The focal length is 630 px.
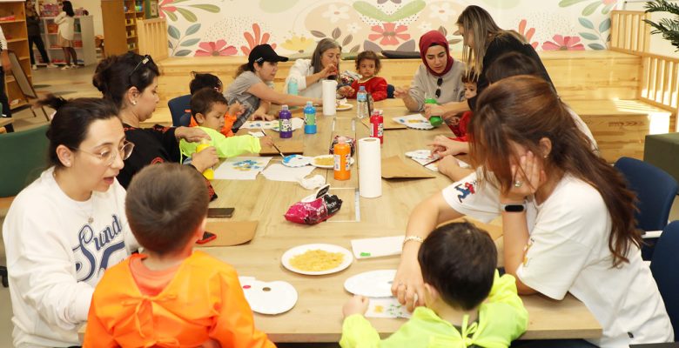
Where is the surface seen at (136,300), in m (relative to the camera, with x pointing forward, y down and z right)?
(1.29, 0.26, -0.42)

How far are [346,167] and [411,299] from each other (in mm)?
1239

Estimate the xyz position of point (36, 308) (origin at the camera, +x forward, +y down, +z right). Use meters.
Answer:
(1.62, 0.34, -0.78)

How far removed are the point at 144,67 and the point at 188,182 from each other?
1.36 meters

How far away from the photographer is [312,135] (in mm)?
3693

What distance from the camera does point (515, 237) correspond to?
5.53 ft

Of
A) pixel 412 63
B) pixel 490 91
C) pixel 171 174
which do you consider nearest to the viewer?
pixel 171 174

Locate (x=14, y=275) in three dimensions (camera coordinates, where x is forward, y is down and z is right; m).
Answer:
(1.64, 0.26, -0.84)

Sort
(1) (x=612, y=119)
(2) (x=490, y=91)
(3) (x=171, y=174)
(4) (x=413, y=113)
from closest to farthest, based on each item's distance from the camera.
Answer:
(3) (x=171, y=174) → (2) (x=490, y=91) → (4) (x=413, y=113) → (1) (x=612, y=119)

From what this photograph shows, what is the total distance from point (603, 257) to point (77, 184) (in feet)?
4.64

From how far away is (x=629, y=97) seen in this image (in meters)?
6.73

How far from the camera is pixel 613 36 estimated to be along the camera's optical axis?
23.7ft

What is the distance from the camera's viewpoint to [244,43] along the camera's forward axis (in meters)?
7.41

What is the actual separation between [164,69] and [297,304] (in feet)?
18.6

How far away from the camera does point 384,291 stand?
1.66 metres

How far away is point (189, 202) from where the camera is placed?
4.30 ft

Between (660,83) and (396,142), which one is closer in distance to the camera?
(396,142)

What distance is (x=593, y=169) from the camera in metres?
1.58

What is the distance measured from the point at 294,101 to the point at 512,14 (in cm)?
382

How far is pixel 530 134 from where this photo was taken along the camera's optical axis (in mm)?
1562

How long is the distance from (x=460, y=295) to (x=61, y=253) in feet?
3.44

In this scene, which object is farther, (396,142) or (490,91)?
(396,142)
